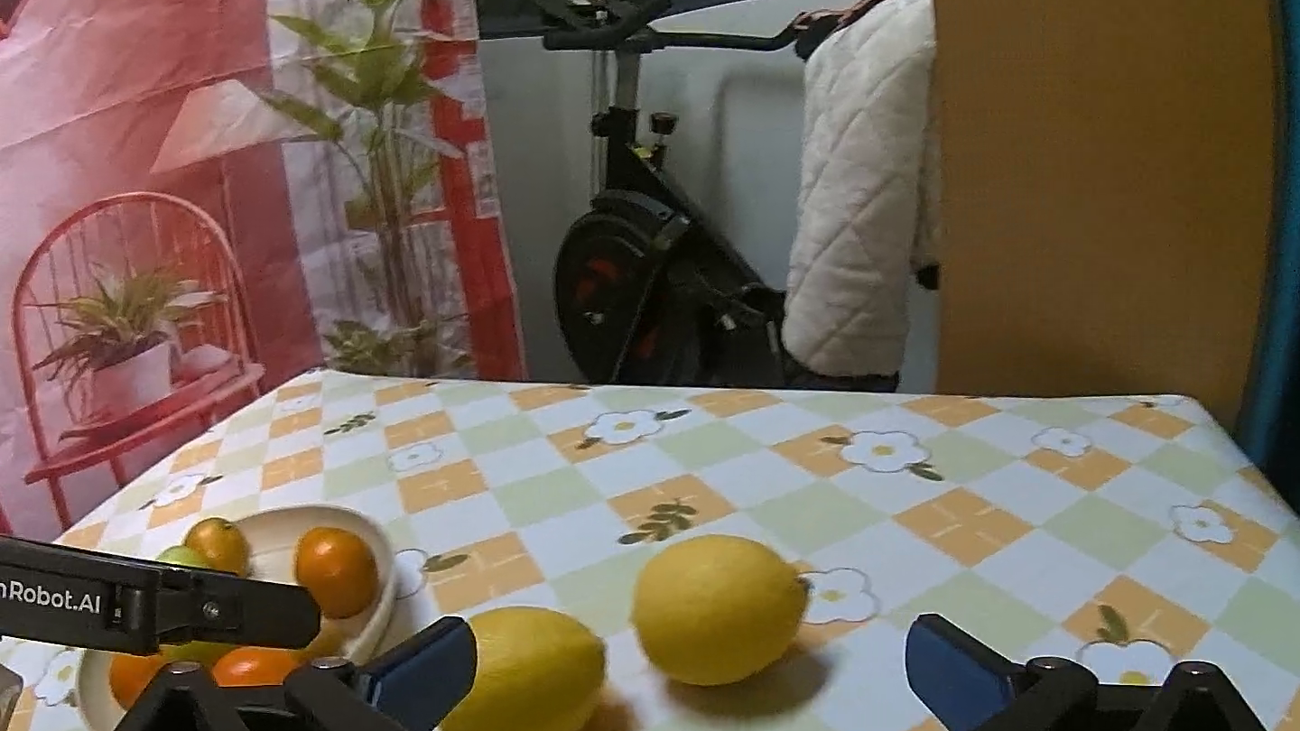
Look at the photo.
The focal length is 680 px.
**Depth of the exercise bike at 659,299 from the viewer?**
Roughly 131 centimeters from the viewpoint.

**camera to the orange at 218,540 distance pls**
I'd say 30 centimeters.

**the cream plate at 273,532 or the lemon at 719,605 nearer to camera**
It's the lemon.

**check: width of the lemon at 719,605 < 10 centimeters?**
yep

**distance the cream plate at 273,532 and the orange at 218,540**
4 centimeters

